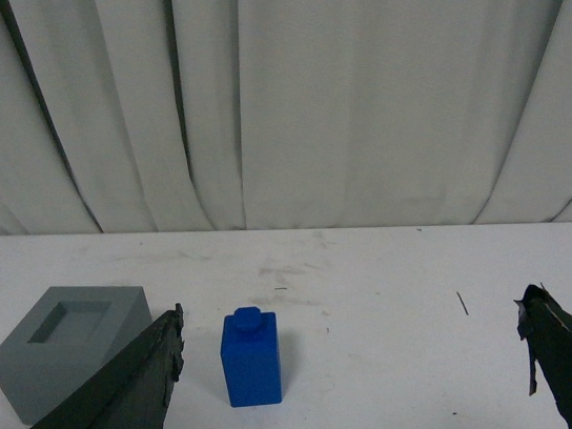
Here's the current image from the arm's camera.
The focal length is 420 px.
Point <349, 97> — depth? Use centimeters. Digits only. 49.2
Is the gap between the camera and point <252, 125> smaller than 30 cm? nope
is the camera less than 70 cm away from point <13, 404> yep
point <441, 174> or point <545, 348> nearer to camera point <545, 348>
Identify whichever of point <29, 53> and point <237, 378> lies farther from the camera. point <29, 53>
